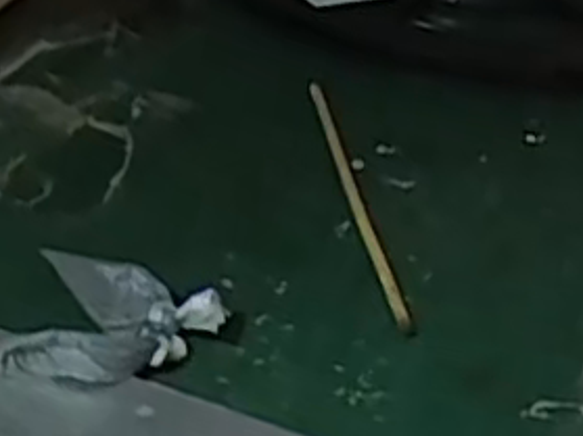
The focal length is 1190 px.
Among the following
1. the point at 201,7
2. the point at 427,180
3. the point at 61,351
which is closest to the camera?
the point at 61,351

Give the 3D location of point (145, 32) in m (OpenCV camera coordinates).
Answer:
(-0.070, -0.089, 0.577)

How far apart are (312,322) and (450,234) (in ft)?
0.27

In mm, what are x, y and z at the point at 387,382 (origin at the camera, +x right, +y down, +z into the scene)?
(30, 51, 367)

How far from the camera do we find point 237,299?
1.297 feet

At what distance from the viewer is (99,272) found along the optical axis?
0.39m

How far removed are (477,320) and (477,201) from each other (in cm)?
8.4

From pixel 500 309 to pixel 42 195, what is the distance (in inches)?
6.84

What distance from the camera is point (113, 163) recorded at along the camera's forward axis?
471mm

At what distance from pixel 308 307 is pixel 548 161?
16.0cm

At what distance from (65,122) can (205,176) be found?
0.236 feet

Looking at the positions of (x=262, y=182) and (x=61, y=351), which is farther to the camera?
(x=262, y=182)

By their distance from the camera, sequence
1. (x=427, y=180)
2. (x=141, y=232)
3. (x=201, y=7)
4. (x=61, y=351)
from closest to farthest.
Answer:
(x=61, y=351), (x=141, y=232), (x=427, y=180), (x=201, y=7)

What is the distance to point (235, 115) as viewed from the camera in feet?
1.67

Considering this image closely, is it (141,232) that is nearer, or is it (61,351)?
(61,351)

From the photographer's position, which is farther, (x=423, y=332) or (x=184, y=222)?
(x=184, y=222)

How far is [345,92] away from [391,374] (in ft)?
0.63

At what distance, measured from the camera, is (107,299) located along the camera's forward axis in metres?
0.39

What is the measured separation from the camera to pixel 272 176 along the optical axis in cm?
46.0

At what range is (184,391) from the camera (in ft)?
1.14

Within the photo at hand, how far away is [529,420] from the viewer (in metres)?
0.35

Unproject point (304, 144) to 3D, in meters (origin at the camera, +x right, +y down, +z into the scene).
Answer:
(0.005, -0.030, 0.486)

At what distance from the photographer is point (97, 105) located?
51.6 cm
